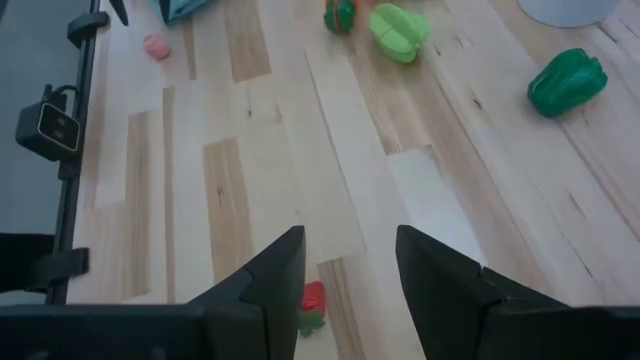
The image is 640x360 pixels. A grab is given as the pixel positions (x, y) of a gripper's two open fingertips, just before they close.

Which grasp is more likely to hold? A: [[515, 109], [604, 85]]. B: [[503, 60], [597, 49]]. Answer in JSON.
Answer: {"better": "A", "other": "misses"}

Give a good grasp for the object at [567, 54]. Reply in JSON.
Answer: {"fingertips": [[521, 76], [600, 111]]}

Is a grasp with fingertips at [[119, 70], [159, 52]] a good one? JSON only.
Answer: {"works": false, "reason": "finger_hits_object"}

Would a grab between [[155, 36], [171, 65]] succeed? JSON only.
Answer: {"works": true}

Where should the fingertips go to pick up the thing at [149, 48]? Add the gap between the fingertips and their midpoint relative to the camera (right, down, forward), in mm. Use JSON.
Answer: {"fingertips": [[135, 56], [186, 48]], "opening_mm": 70, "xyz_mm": [-205, -164, 409]}

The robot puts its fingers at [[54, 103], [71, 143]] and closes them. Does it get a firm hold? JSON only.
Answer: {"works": false, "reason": "blocked"}

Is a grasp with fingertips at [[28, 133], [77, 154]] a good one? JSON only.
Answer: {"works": true}

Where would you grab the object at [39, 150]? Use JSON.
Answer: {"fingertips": [[26, 153], [84, 127]]}

